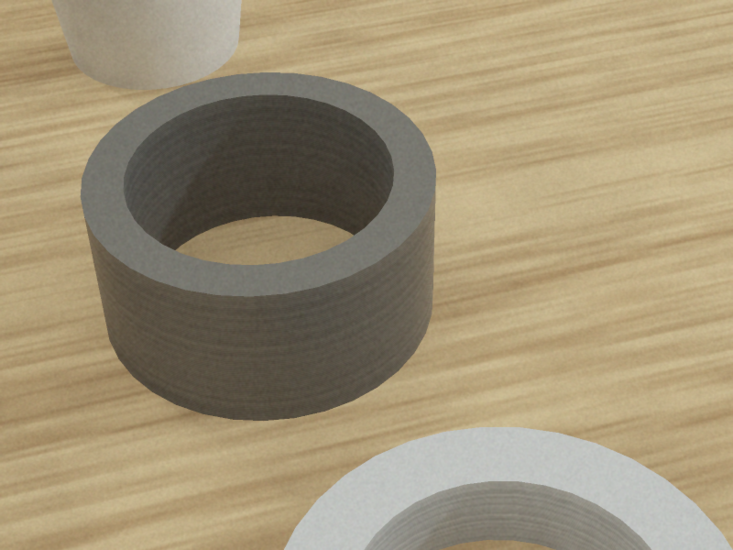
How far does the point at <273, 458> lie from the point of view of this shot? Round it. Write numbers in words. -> thirty-seven centimetres
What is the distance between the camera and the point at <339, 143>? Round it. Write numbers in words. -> forty-two centimetres
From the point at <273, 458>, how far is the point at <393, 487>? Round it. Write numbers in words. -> five centimetres
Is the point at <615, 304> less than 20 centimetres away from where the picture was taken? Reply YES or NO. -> NO
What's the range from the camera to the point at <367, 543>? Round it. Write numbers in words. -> thirty-two centimetres
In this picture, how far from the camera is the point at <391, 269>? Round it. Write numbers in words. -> thirty-six centimetres
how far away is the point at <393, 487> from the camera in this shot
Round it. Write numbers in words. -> thirty-three centimetres
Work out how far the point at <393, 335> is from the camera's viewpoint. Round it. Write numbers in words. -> thirty-eight centimetres
